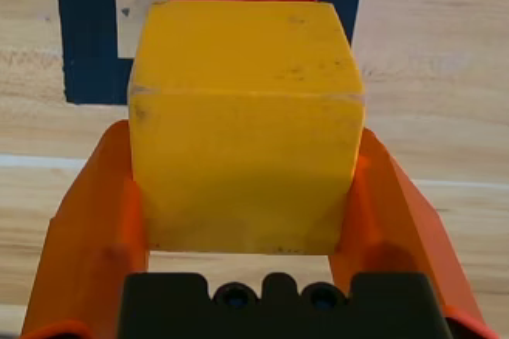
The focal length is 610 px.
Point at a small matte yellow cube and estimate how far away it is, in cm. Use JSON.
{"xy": [246, 102], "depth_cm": 10.9}
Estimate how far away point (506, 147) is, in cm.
23.0
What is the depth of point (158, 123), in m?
0.112
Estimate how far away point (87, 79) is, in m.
0.224
